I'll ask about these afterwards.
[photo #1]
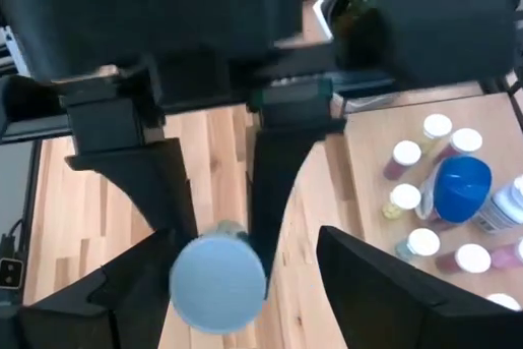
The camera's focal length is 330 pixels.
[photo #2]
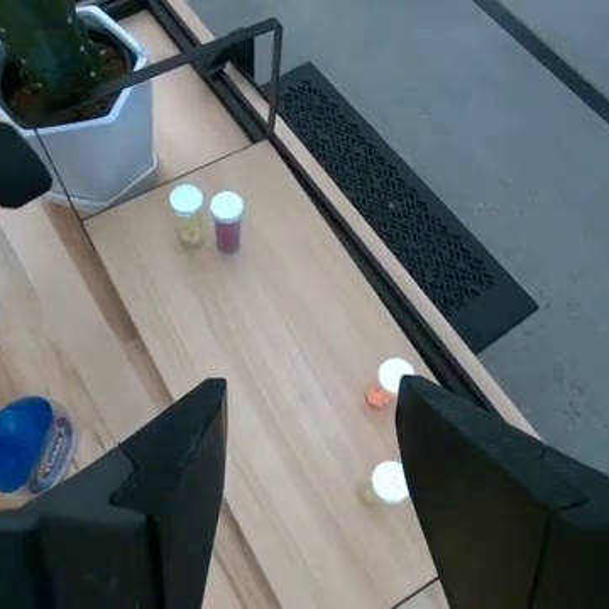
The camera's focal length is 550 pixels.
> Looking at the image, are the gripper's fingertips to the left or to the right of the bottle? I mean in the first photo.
Left
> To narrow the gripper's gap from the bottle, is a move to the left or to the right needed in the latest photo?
Left
